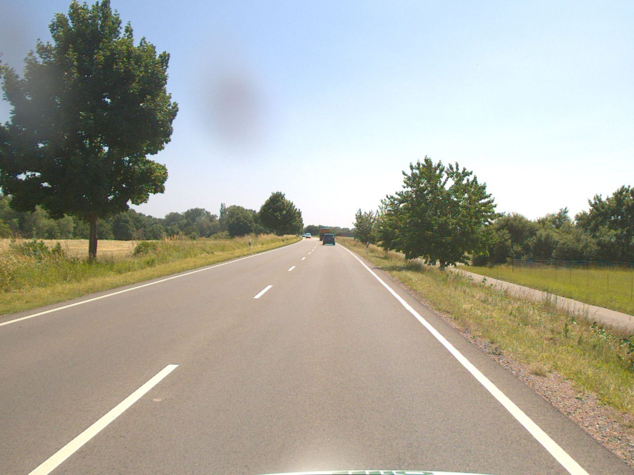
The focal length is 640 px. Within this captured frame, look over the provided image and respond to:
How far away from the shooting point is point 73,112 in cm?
2434

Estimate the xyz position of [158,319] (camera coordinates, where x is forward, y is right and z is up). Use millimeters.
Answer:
(11559, -2820, -1386)

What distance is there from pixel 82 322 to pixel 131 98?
13758 mm

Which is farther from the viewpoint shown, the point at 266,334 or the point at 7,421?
the point at 266,334

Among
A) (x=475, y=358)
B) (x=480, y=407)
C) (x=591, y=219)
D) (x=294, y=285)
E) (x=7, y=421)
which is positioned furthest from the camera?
(x=591, y=219)

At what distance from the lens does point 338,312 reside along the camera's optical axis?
1266cm

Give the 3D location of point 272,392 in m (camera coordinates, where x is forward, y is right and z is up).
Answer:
(6.24, -0.43, -1.44)

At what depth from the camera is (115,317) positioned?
11682mm

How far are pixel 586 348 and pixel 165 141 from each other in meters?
19.7

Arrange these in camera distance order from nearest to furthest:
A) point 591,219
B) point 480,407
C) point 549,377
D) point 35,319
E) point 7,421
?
1. point 7,421
2. point 480,407
3. point 549,377
4. point 35,319
5. point 591,219

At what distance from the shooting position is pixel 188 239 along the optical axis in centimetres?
4144

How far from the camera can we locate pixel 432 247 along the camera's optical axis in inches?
1251

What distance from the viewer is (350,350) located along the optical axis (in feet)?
27.8

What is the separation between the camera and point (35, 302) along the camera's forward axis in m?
13.8

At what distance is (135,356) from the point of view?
8.04 meters

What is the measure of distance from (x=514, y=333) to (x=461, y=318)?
1519 mm

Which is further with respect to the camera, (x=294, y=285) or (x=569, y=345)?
(x=294, y=285)

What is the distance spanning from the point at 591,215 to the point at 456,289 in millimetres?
42925

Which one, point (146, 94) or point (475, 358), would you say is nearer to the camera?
point (475, 358)

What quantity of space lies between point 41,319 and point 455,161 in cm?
2451

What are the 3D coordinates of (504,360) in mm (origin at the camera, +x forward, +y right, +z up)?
(7943, 2355, -1475)

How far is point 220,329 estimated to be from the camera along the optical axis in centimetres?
1047

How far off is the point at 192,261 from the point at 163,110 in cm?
1023
